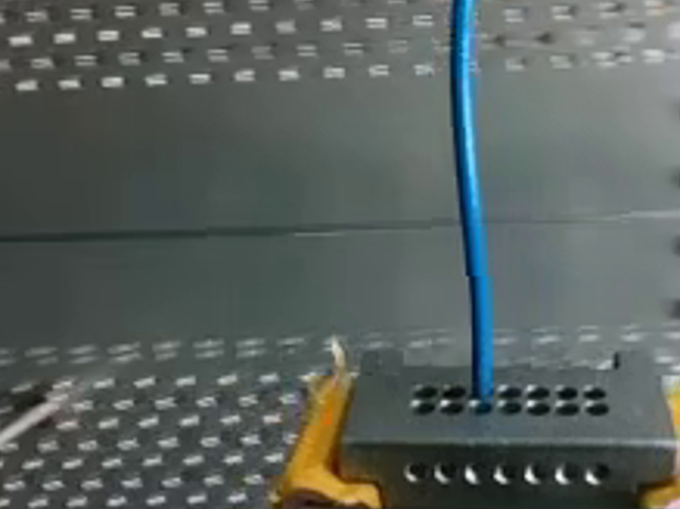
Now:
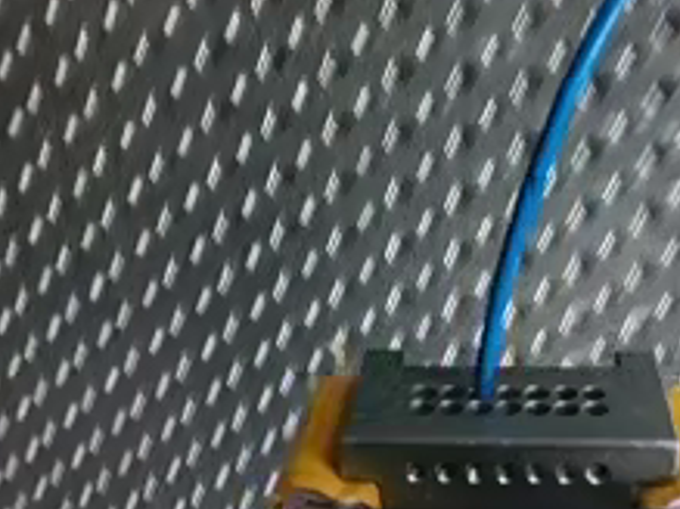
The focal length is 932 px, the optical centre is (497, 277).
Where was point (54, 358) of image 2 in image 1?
out of view
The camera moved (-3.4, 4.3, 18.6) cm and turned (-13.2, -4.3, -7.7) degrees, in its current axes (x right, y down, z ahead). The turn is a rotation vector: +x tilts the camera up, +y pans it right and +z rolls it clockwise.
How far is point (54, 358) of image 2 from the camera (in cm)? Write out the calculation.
In image 1: out of view, so can't triangulate
Estimated depth ≈ 35.6 cm
